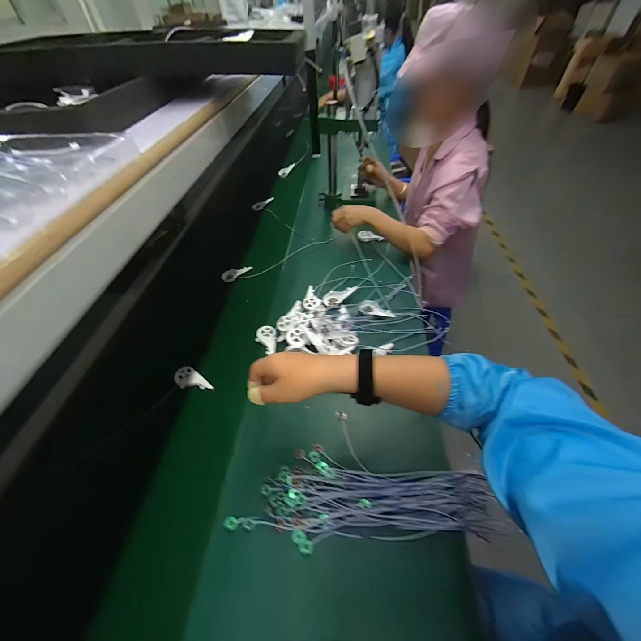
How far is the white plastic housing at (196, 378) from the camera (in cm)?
62.7
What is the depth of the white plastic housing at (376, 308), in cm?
72.6
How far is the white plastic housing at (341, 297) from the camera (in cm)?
75.8
